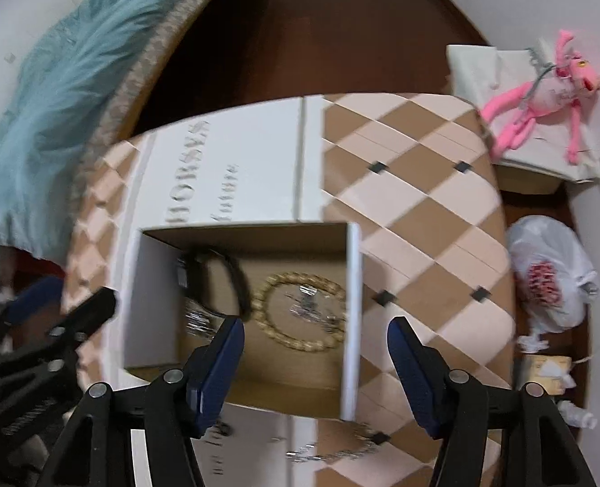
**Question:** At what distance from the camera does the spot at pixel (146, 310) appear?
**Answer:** about 0.209 m

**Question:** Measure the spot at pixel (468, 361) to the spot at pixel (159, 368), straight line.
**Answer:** about 0.264 m

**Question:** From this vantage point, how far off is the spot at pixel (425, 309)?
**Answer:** about 0.201 m

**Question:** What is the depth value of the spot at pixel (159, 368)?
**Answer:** about 0.206 m

